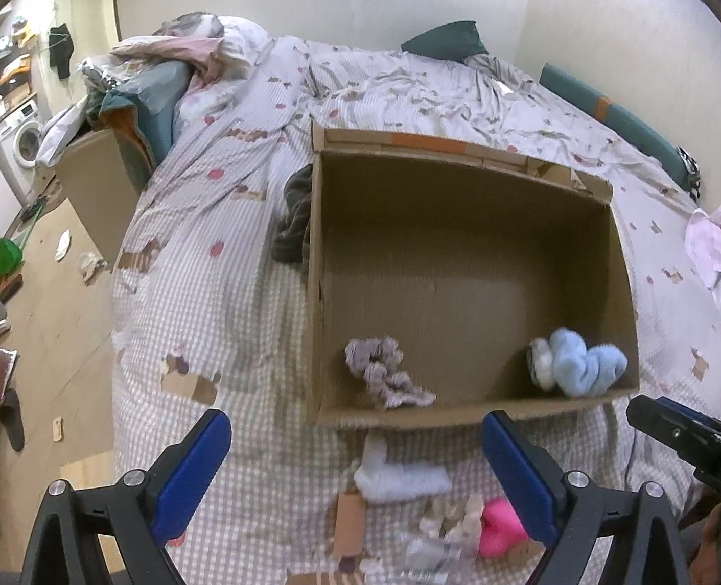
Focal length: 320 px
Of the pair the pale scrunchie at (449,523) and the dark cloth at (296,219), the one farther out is the dark cloth.
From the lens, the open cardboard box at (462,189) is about 24.6 cm away.
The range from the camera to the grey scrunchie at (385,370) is 25.1 cm.
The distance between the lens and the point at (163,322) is 28.2 cm.
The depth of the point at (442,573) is 15.4 cm.
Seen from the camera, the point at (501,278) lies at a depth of 30.7 cm.
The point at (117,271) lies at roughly 35.2 cm from the camera.
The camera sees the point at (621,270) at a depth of 22.2 cm.
